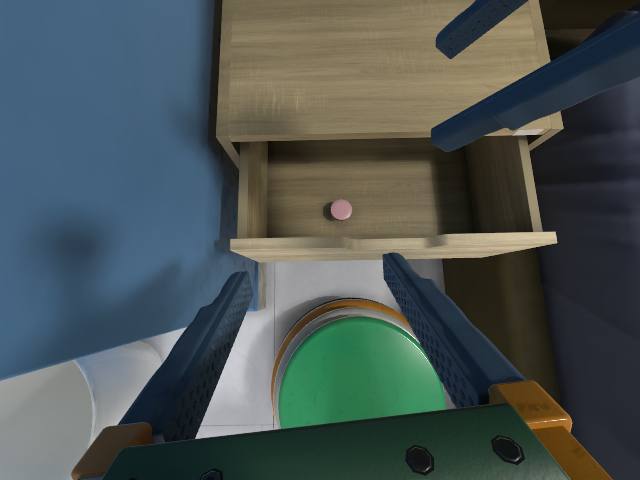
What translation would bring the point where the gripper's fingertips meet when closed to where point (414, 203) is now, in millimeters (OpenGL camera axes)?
(190, 94, -374)

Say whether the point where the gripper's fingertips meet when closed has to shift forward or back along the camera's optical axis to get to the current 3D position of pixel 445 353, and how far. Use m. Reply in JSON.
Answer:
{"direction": "back", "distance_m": 0.080}

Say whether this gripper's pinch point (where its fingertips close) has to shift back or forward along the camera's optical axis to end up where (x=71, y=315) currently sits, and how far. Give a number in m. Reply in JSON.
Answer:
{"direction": "forward", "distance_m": 0.020}

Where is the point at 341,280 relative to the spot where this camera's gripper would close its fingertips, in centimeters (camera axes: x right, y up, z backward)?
(6.5, -9.8, -63.6)

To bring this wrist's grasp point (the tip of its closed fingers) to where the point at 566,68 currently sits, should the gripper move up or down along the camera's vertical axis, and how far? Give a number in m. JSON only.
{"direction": "up", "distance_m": 0.091}

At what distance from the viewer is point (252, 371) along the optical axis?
76.1 centimetres

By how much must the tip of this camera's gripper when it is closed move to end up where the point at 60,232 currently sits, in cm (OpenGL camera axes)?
(-17.0, 2.6, -1.3)

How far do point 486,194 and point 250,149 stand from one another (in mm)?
419

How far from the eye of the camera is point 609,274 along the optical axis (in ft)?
1.291

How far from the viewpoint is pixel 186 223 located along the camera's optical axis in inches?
13.77

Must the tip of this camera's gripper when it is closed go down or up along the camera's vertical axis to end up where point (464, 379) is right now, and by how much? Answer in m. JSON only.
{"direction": "down", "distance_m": 0.017}

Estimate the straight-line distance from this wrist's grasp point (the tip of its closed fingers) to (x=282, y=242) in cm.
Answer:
21.0

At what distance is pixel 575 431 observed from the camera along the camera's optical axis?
1.485 ft

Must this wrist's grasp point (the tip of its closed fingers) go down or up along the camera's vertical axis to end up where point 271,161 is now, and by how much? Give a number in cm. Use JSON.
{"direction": "up", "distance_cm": 18.2}

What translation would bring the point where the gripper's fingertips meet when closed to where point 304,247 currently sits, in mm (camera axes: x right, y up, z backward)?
(-19, 11, -202)

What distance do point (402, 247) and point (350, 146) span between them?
27.2cm

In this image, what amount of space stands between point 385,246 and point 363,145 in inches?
10.51

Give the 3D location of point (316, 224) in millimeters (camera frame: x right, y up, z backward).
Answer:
(-7, 30, -535)

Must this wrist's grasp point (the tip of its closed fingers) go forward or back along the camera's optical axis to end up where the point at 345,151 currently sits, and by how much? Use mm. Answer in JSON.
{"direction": "forward", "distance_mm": 395}

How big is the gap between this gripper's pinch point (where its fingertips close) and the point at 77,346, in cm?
17.8
